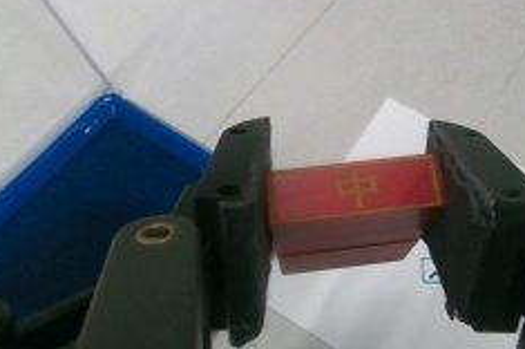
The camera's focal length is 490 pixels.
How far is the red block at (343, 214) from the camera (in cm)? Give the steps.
True size ~ 3.5 cm
Endpoints: (272, 223), (442, 203)
Size in the image = sqrt((442 - 272)**2 + (223 - 203)**2) = 171 px
Distance from the camera = focal length * true size / size in the image = 490 * 3.5 / 171 = 10.0 cm
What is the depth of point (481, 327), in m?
0.090
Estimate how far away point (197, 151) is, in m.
0.177
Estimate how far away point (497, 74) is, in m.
0.221
